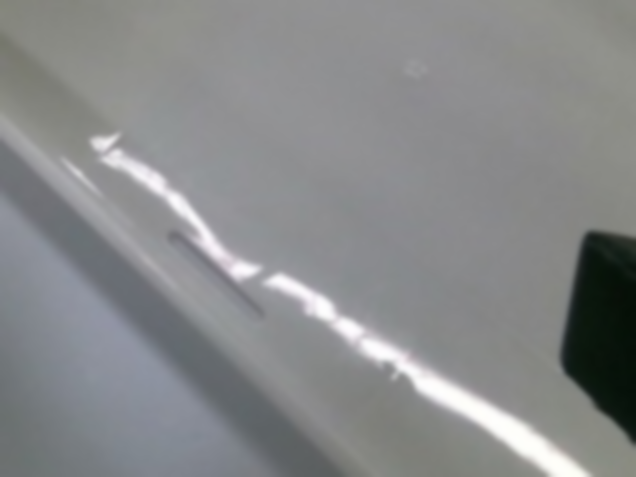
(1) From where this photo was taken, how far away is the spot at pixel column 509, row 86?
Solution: Approximately 19.4 cm
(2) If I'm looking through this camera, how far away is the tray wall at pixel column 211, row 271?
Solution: Approximately 16.9 cm
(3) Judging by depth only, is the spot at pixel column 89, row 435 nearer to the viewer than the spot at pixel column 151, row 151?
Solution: Yes
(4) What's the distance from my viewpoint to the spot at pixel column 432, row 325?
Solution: Approximately 17.0 cm
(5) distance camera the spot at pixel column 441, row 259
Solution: Approximately 17.6 cm
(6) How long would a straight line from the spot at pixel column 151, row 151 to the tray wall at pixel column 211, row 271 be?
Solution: Approximately 4.1 cm
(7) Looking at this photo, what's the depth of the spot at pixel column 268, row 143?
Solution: Approximately 18.3 cm
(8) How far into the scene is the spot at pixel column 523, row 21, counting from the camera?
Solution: Approximately 20.2 cm
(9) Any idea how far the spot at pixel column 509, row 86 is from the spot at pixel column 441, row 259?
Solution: Approximately 5.9 cm
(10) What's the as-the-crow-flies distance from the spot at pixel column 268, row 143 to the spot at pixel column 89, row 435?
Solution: Approximately 9.5 cm
